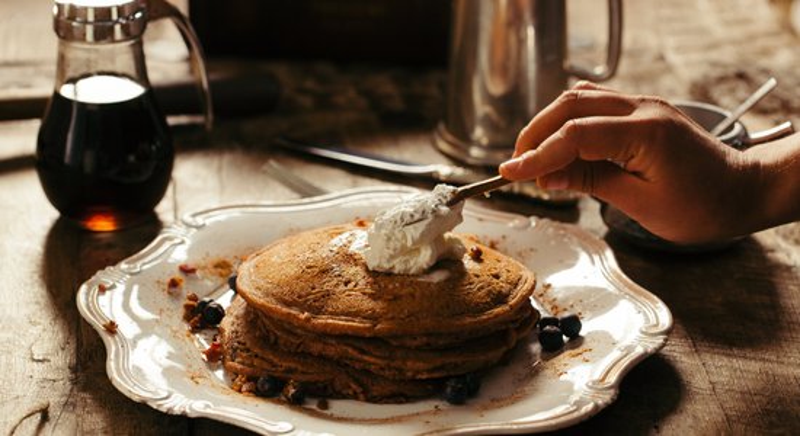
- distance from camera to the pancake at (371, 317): 700 mm.
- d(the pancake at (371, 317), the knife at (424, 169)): 248 mm.
